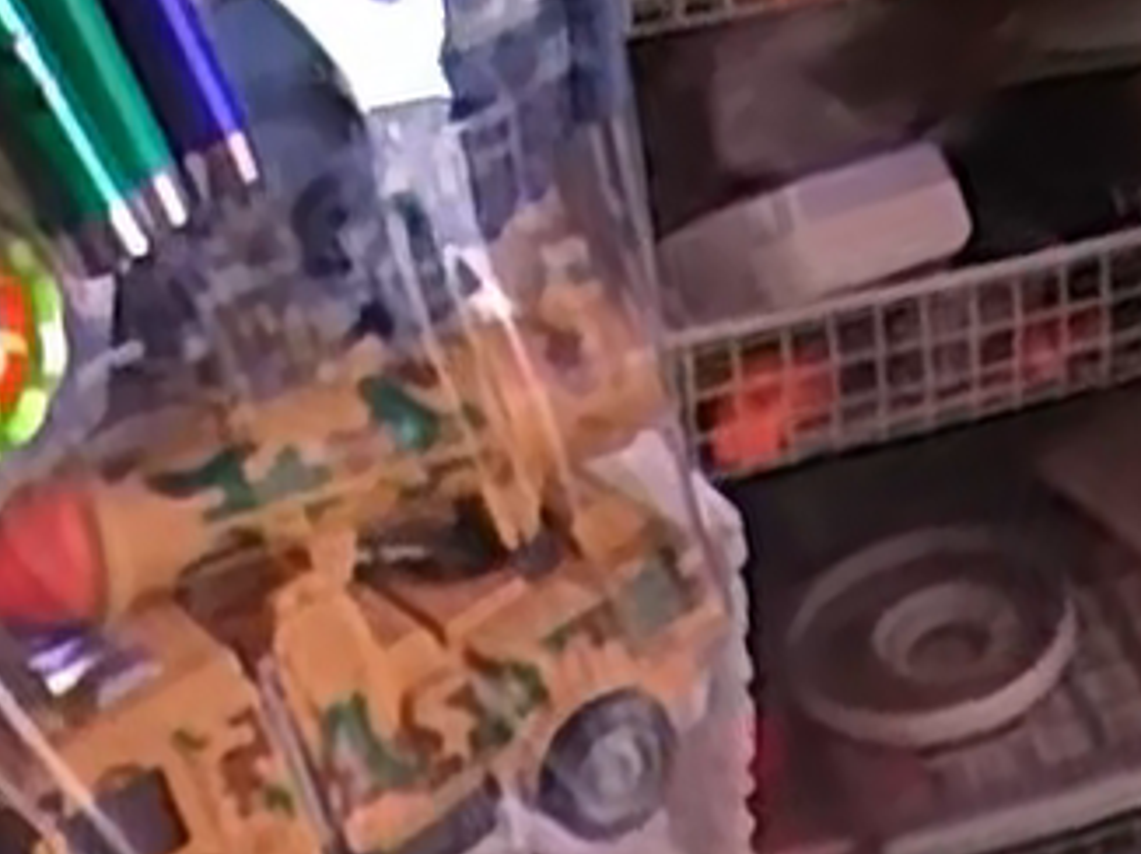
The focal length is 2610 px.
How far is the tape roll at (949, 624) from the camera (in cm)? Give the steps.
Edges: (785, 633), (1079, 633)
True span ≈ 8.2 cm
Span in pixels = 1079 - 785 = 294 px
Depth = focal length × true span / span in pixels = 2610 × 8.2 / 294 = 72.8 cm
